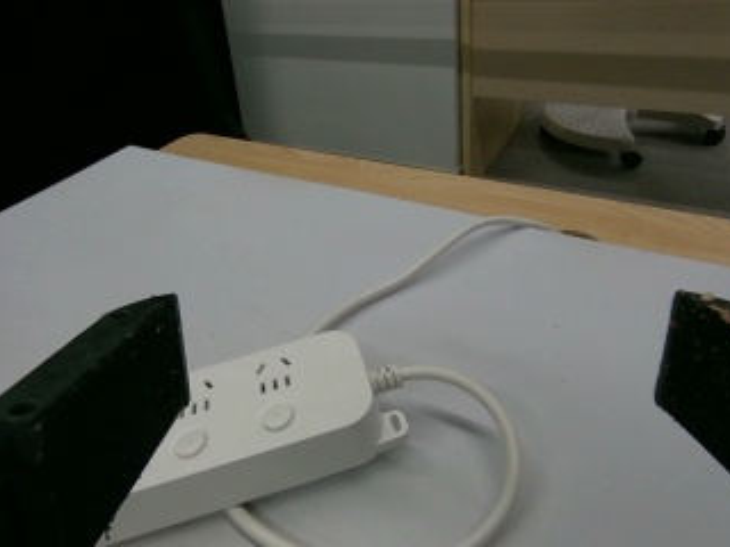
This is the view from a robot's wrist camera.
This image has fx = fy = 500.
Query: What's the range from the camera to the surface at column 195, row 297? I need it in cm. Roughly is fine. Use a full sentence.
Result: Relative to the camera, the surface at column 195, row 297 sits at a depth of 38 centimeters.
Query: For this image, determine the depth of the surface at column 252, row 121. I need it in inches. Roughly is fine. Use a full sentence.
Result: Seen from the camera, the surface at column 252, row 121 lies at a depth of 71 inches.
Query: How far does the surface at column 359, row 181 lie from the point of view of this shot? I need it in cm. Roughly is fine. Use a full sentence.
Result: The camera is separated from the surface at column 359, row 181 by 54 centimeters.
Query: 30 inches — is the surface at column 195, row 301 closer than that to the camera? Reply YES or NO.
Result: YES
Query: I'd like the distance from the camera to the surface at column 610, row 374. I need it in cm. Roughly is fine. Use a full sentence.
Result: The surface at column 610, row 374 appears at a camera distance of 28 centimeters.
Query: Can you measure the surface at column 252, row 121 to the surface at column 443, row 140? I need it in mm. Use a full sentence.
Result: The surface at column 252, row 121 and the surface at column 443, row 140 sit about 714 millimeters from each other.
